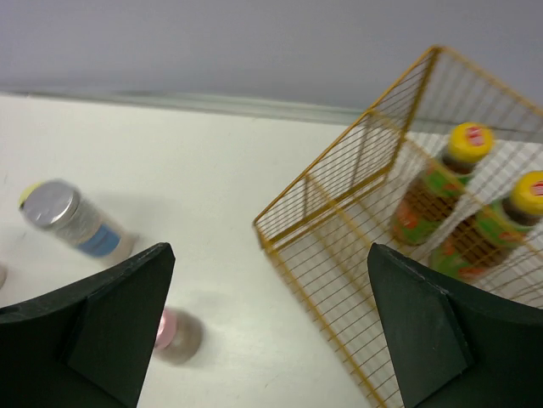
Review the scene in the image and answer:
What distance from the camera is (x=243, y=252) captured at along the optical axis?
470 millimetres

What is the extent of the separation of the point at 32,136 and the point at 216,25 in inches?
15.90

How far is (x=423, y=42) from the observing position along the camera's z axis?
1.488ft

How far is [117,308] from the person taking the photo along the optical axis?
0.099 metres

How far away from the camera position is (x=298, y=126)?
0.567 metres

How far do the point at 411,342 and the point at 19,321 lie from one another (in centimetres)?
10.0

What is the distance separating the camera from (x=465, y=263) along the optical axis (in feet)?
1.064

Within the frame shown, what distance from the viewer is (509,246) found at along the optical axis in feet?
0.904

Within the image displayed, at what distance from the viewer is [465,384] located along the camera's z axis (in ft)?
0.236

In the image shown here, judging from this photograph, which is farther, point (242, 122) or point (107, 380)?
point (242, 122)

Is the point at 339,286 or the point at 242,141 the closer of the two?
the point at 339,286

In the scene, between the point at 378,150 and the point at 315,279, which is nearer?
the point at 315,279

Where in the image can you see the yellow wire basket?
(340, 183)

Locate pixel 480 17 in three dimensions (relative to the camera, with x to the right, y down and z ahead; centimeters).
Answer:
(26.4, -23.0, 41.1)

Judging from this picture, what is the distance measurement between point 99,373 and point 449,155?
28.1 centimetres

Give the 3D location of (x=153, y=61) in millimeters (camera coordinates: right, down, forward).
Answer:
(-205, -250, 590)

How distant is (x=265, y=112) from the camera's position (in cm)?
59.6

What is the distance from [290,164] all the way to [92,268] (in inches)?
13.12
